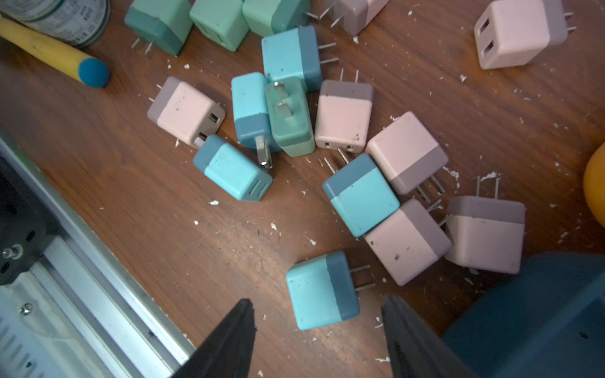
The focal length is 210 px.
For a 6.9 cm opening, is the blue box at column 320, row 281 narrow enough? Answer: yes
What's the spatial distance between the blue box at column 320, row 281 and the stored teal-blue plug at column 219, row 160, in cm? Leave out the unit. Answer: 11.4
